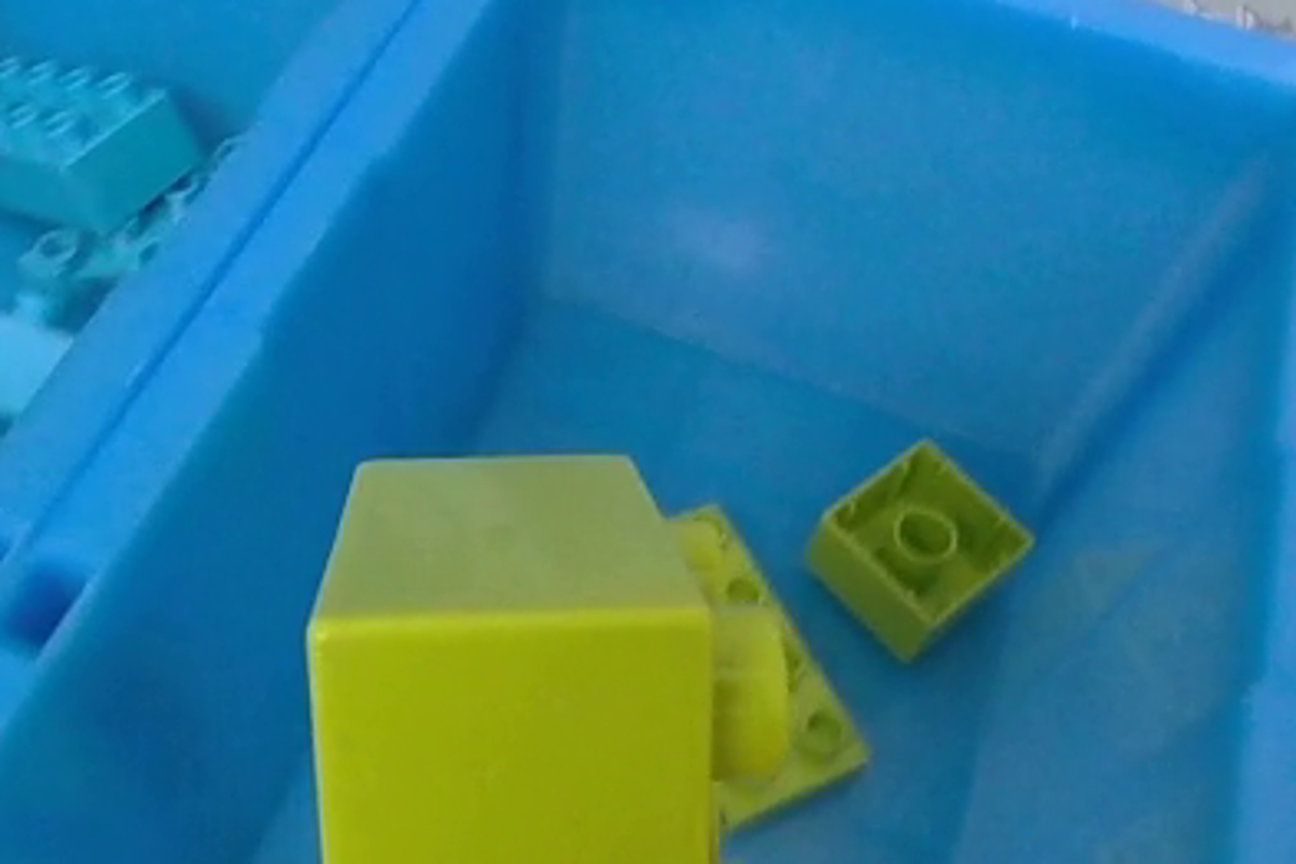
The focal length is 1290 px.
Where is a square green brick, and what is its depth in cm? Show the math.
Position in the image: (918, 542)
Opposite edges: (850, 610), (974, 486)
Apparent span = √((974 − 850)² + (610 − 486)²) = 175 px
Real span ≈ 3.6 cm
Depth = focal length × real span / apparent span = 1290 × 3.6 / 175 = 26.5 cm
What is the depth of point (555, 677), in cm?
6.1
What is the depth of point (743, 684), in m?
0.07
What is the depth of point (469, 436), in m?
0.29
